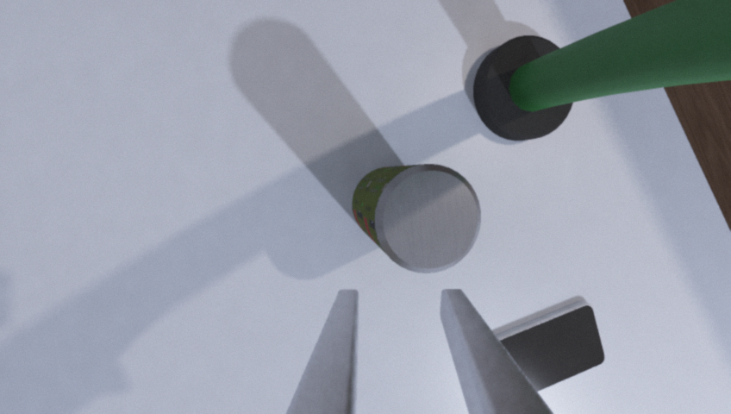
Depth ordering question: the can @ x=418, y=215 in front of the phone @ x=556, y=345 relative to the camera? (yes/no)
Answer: yes
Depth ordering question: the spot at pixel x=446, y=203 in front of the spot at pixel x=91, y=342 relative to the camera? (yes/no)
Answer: yes
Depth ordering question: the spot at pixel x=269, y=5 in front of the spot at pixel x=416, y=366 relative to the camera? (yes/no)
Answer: yes
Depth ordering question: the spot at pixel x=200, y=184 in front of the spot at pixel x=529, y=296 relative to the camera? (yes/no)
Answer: yes
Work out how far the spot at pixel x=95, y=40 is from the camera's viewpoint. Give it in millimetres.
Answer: roughly 298 millimetres
